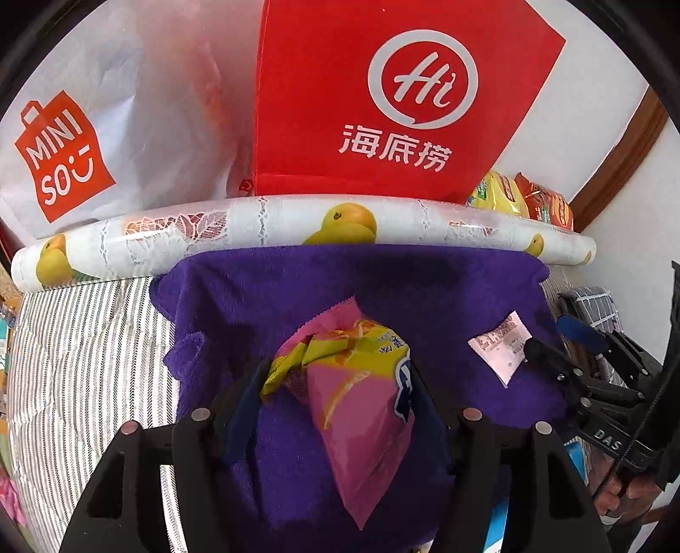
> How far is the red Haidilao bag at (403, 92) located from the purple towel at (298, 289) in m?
~0.162 meters
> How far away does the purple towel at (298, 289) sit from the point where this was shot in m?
~0.184 meters
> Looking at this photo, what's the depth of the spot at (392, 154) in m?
~0.188 meters
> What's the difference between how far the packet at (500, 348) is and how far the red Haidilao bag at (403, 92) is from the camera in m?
~0.058 meters
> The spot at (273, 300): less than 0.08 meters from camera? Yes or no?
no
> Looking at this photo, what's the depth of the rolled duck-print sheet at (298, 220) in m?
~0.168 meters
